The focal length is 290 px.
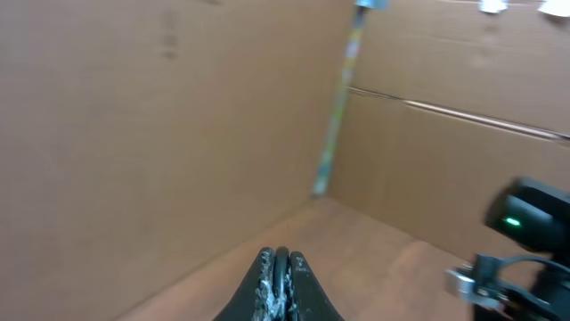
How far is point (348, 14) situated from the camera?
908mm

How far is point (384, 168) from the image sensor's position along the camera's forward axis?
102.2cm

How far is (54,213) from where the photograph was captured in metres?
0.437

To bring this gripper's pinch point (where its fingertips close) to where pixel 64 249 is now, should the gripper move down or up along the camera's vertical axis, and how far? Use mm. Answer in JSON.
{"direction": "down", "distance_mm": 109}

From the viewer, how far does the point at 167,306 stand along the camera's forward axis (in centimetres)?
62.6

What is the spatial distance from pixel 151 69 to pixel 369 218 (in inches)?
34.97

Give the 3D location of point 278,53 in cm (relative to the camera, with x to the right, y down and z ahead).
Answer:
(-1.9, -26.4, 70.9)

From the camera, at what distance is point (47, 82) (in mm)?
380

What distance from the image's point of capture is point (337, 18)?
0.860 m

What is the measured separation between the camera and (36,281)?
44.4 centimetres

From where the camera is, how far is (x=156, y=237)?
605 mm

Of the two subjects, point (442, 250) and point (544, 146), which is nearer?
point (544, 146)

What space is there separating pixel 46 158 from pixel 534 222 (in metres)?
0.626

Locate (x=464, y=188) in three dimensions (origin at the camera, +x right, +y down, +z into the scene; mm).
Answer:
(545, 84, 877)

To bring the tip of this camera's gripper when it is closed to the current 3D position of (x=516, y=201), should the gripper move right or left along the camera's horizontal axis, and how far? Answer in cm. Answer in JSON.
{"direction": "right", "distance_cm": 26.0}

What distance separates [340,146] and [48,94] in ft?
2.949

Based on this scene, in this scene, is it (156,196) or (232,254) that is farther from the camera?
(232,254)

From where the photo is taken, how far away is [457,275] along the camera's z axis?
316mm

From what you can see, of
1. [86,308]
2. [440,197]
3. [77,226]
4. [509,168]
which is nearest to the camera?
[77,226]

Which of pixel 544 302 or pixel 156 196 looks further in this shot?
pixel 156 196

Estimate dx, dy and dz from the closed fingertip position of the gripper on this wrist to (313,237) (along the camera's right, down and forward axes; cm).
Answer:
(9.1, 21.1, 83.1)

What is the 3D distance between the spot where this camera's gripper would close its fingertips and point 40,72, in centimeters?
44.5

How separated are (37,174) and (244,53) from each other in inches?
16.65

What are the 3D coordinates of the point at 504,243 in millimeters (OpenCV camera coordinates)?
(646, 245, 846)

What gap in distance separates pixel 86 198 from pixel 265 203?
51.0 centimetres

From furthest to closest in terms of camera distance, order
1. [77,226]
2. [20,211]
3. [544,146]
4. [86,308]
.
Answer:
[544,146]
[86,308]
[77,226]
[20,211]

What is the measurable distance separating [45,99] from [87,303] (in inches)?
14.70
